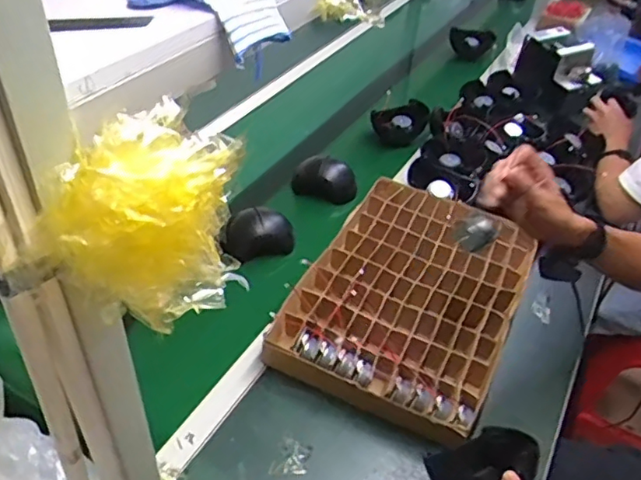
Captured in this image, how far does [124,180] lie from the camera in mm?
342

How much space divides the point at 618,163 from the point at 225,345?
86.6 cm

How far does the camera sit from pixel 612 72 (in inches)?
60.06

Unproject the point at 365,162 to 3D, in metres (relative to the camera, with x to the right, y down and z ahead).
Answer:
(0.108, -0.186, 1.420)

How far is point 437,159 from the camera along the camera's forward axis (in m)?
1.196

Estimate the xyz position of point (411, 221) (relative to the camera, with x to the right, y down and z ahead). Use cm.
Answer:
(16.1, -3.2, 104.4)

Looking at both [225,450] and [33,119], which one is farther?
[225,450]

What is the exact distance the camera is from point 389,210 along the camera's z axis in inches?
41.82

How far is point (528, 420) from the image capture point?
94.8cm

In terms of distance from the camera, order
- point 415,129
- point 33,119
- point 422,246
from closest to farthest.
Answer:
1. point 33,119
2. point 422,246
3. point 415,129

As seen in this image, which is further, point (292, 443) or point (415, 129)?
point (415, 129)

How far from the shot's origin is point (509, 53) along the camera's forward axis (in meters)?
1.662

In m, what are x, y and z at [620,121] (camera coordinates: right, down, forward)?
(0.680, -0.269, 1.336)

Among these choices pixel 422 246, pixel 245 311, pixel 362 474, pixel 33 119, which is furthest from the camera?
pixel 245 311

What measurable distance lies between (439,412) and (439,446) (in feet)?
0.150

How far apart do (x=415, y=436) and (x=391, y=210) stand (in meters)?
0.424

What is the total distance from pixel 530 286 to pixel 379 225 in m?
0.272

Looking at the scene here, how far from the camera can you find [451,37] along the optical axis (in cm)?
171.4

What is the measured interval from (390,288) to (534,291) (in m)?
0.250

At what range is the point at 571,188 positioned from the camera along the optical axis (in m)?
1.157

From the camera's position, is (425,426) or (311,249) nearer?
(425,426)

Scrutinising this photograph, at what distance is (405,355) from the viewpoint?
33.10 inches

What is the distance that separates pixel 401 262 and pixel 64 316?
2.051ft
